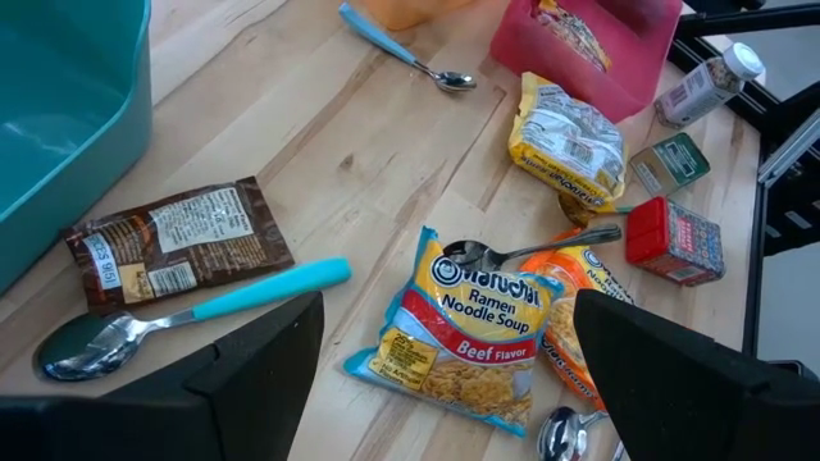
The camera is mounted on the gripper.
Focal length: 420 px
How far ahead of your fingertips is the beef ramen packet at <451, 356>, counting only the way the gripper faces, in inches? The beef ramen packet at <451, 356> is 5.4 inches ahead.
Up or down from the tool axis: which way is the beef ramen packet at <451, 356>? In the gripper's own frame, the vertical direction toward the beef ramen packet at <451, 356> is down.
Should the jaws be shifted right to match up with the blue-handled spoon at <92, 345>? No.
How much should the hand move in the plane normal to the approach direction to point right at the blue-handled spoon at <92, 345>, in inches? To line the gripper up with the blue-handled spoon at <92, 345> in its own frame, it should move 7.7 inches to the left and 3.4 inches down.
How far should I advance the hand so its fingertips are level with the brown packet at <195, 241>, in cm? 16.3 centimeters more.
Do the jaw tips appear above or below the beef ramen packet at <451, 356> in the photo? In the photo, the jaw tips are above the beef ramen packet at <451, 356>.
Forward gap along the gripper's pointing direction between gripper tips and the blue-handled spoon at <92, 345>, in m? Roughly 0.105 meters.
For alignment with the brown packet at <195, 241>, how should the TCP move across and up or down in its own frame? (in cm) In the gripper's frame, pointing the fingers straight at the brown packet at <195, 241> calls for a shift of 15.8 centimeters to the left and 4.4 centimeters down.
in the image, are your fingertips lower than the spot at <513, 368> No.
